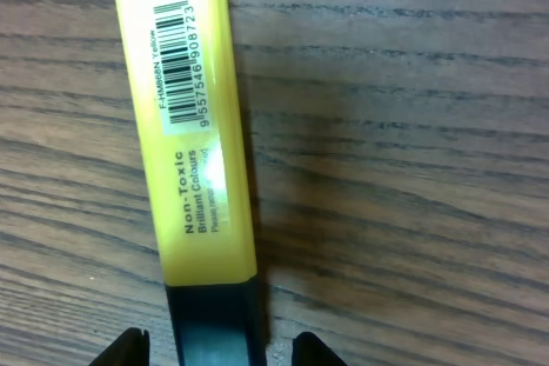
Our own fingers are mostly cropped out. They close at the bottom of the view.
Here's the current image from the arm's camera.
To line the hand up with the yellow marker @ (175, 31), how far left or right, and how far up or down? Spell it out. -> Left one centimetre / up seven centimetres.
Range to the yellow marker? Spell it out. -> Eight centimetres.
